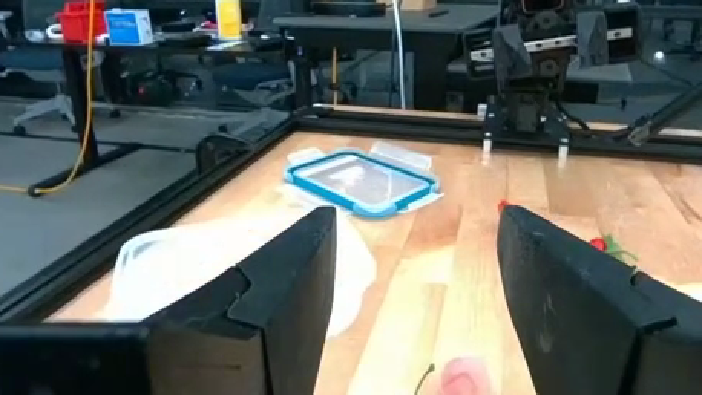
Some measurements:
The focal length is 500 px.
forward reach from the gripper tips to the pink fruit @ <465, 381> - 14.2 cm
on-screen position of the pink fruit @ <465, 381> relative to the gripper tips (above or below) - below
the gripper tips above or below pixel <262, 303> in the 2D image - above
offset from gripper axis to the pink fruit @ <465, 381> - 4.5 cm right, 19.0 cm down
